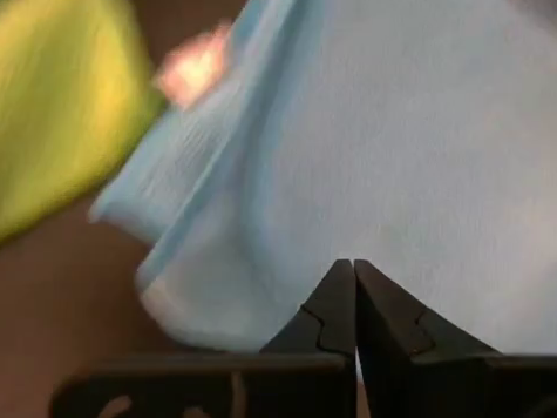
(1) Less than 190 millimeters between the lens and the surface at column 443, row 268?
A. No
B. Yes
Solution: B. Yes
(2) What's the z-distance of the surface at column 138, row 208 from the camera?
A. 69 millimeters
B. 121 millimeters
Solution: B. 121 millimeters
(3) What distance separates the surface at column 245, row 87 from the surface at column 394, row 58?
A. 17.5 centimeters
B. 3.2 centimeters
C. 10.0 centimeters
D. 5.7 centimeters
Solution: D. 5.7 centimeters
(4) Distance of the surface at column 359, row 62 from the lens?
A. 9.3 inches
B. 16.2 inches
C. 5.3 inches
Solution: C. 5.3 inches
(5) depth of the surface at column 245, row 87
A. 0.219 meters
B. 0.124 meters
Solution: B. 0.124 meters
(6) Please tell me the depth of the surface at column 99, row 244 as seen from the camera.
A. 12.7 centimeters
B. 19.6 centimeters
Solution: A. 12.7 centimeters
